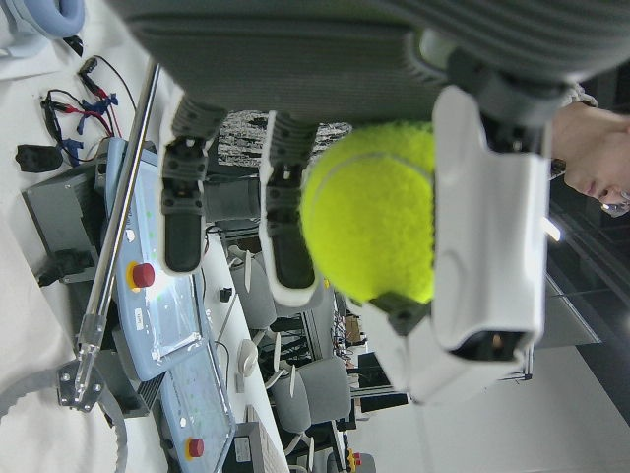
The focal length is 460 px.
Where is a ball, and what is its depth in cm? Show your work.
Location: (372, 209)
Edges: (367, 127), (367, 303)
Size in the image = 303 - 127 = 176 px
Physical size ≈ 4.3 cm
Distance = focal length * physical size / size in the image = 460 * 4.3 / 176 = 11.2 cm
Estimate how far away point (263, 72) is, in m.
0.089
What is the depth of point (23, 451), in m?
0.376
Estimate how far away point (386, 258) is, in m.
0.110
